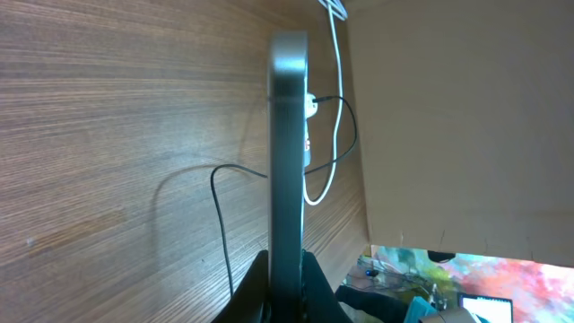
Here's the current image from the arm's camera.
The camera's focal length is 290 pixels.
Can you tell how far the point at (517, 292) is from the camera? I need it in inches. approximately 75.7 inches
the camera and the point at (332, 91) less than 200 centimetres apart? yes
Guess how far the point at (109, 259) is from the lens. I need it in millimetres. approximately 311 millimetres
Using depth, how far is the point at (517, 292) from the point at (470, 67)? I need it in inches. approximately 77.2 inches
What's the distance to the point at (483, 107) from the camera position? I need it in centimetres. approximately 72.6 centimetres
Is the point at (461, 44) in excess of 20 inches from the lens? yes
